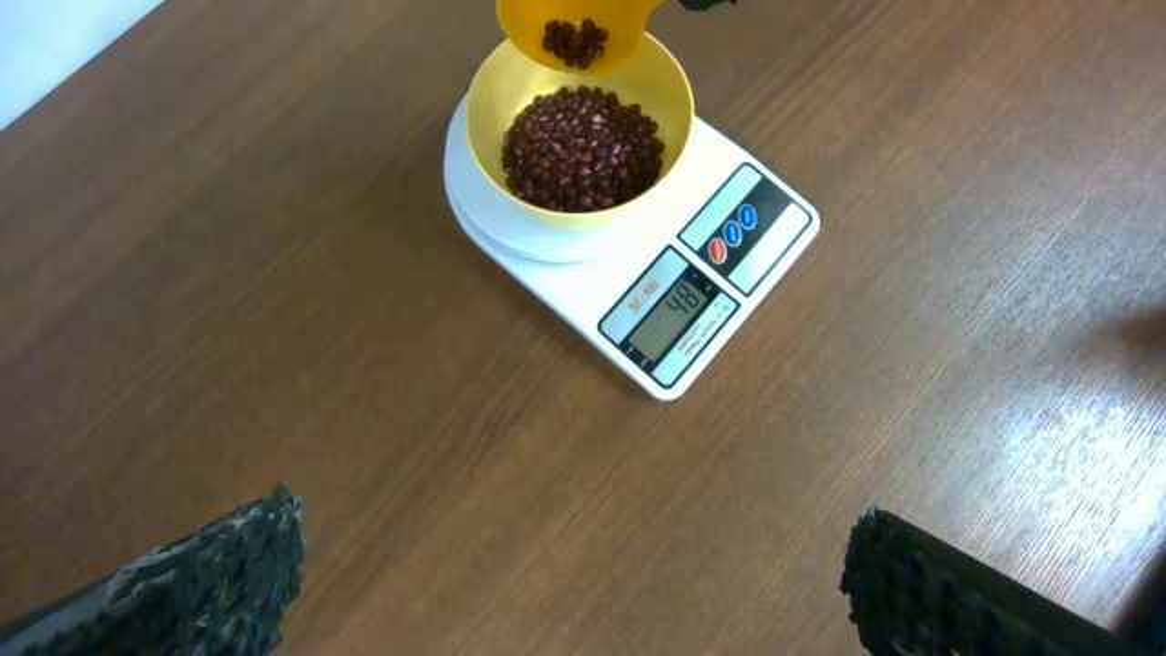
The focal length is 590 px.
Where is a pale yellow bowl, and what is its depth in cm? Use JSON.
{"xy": [649, 82], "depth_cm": 33.7}
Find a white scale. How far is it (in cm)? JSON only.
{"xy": [658, 281], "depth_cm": 34.8}
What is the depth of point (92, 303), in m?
0.384
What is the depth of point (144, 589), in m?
0.064
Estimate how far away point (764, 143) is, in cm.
39.2
